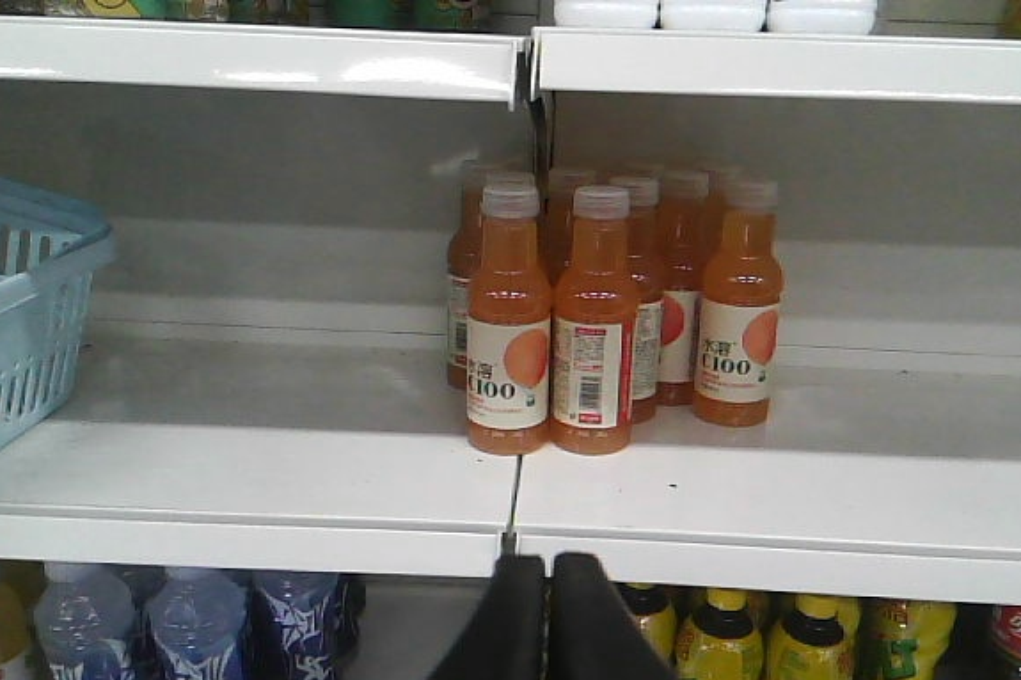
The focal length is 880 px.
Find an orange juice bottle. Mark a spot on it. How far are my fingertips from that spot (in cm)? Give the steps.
Where the fingertips would meet: pixel (548, 617), depth ~ 12.0 cm
Orange juice bottle: pixel (595, 293), depth ~ 62.7 cm
Forward = object depth - fingertip depth = 62.7 - 12.0 = 50.7 cm
Right of the fingertips ~ 3.4 cm
Down from the fingertips ~ -10.5 cm
Total distance = sqrt(forward**2 + right**2 + down**2) = sqrt(50.7**2 + 3.4**2 + (-10.5)**2) = 51.9 cm
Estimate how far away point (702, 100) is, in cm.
79.7
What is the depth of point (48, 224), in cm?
67.8
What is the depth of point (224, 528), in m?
0.565
